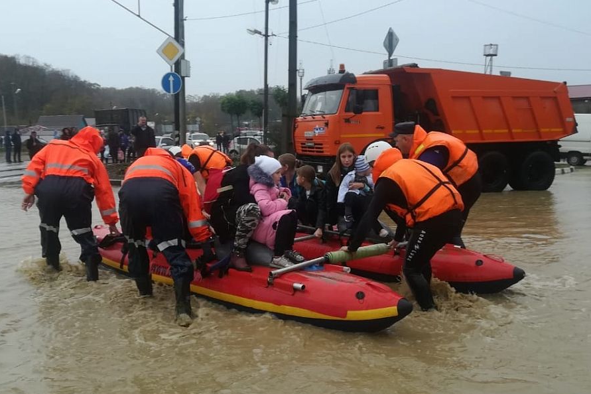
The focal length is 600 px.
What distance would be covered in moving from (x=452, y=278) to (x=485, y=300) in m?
0.38

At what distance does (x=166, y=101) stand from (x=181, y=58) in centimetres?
6678

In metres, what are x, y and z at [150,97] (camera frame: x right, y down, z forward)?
(-17.25, -11.90, 71.56)

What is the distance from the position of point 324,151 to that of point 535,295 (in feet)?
26.3

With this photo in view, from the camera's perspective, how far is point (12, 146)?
102 ft

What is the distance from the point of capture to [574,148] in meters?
26.1

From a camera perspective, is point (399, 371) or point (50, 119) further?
point (50, 119)

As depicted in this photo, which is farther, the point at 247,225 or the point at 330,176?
the point at 330,176

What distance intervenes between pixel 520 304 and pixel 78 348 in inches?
159

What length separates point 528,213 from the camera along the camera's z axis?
1177 centimetres

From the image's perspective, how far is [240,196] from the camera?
222 inches

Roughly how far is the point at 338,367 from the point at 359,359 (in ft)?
0.72

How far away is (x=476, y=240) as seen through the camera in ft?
29.7

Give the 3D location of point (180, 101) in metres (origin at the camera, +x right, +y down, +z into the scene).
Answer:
(-2.90, -2.39, 15.07)

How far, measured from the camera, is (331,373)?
164 inches

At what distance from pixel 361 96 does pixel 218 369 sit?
1033 centimetres

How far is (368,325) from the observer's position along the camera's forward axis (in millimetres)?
4745

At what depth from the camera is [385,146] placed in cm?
672

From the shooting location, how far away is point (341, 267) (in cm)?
553

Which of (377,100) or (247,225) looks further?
(377,100)

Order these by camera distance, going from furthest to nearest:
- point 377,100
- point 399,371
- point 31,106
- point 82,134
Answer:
point 31,106 → point 377,100 → point 82,134 → point 399,371

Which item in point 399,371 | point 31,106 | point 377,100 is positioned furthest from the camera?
point 31,106

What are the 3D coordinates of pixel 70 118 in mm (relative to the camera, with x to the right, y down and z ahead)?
(-17696, -6177, 47191)
